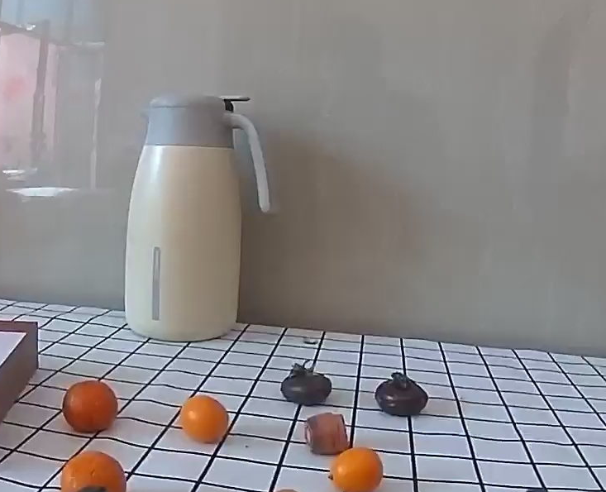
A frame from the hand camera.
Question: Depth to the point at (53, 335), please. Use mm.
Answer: Close to 664 mm.

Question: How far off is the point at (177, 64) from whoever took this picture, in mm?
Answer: That's 781 mm.

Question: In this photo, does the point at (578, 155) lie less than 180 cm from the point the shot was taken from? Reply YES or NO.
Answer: YES

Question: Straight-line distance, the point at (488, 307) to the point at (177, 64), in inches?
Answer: 20.1 in or so.

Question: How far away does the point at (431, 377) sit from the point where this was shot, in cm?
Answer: About 61.7 cm.

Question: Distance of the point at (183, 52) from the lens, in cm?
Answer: Depth: 77.9 cm.

